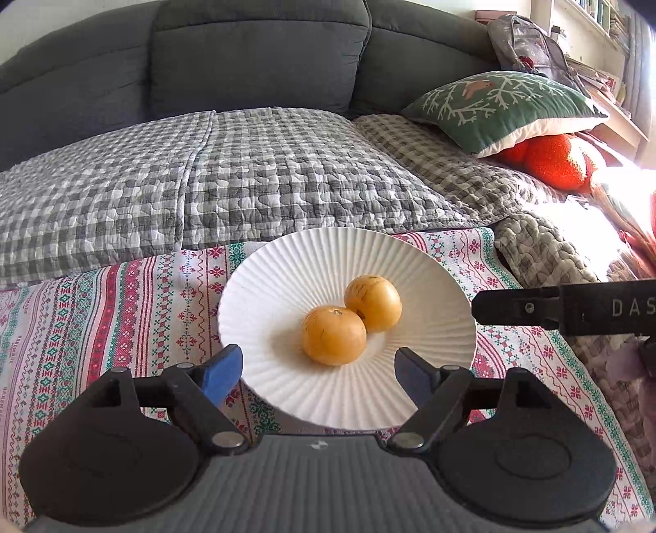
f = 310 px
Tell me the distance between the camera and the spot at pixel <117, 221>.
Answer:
About 29.7 cm.
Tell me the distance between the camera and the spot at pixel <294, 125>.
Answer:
About 58.1 cm.
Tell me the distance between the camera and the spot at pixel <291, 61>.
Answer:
About 62.2 cm.
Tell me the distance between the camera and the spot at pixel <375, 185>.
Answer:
About 37.7 cm.
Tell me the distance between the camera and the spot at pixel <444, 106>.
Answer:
About 50.1 cm.
